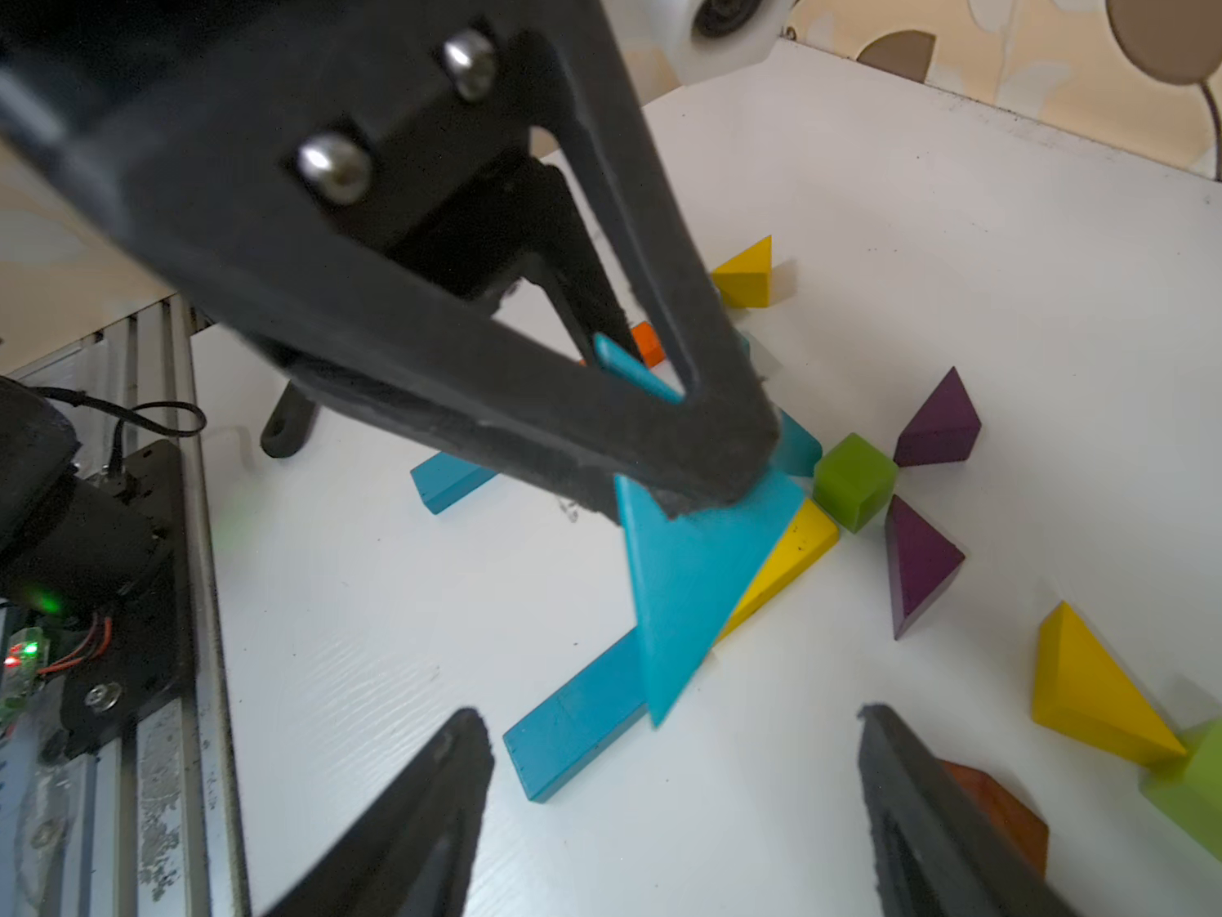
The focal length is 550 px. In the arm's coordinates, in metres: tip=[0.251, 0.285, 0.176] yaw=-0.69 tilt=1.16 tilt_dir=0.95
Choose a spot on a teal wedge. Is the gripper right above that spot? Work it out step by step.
Teal wedge: pixel (699, 575)
Where the gripper would land: (667, 741)
Gap right in the image ≈ 0.009 m
Gap up in the image ≈ 0.018 m
Image right, in the arm's axes = (cos(yaw), sin(yaw)) = (cos(-0.69), sin(-0.69)) = (0.771, -0.637)
Image up, in the arm's axes = (-sin(yaw), cos(yaw)) = (0.637, 0.771)
Move = gap right × image right + gap up × image up = 0.009 × (0.771, -0.637) + 0.018 × (0.637, 0.771) = (0.018, 0.008) m
Goal = tip + move = (0.251, 0.285) + (0.018, 0.008) = (0.269, 0.293) m
Distance to move = √(0.018² + 0.008²) = 0.01970 m
Lined up (within 0.02 m)? 0.01970 < 0.02, so yes
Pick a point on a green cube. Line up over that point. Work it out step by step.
Green cube: pixel (854, 481)
Where the gripper would land: (667, 741)
Gap right in the image ≈ 0.074 m
Gap up in the image ≈ 0.136 m
Image right, in the arm's axes = (cos(yaw), sin(yaw)) = (cos(-0.69), sin(-0.69)) = (0.771, -0.637)
Image up, in the arm's axes = (-sin(yaw), cos(yaw)) = (0.637, 0.771)
Move = gap right × image right + gap up × image up = 0.074 × (0.771, -0.637) + 0.136 × (0.637, 0.771) = (0.144, 0.058) m
Goal = tip + move = (0.251, 0.285) + (0.144, 0.058) = (0.395, 0.343) m
Distance to move = √(0.144² + 0.058²) = 0.155 m
Lined up already (within 0.02 m)? 0.155 ≥ 0.02, so no
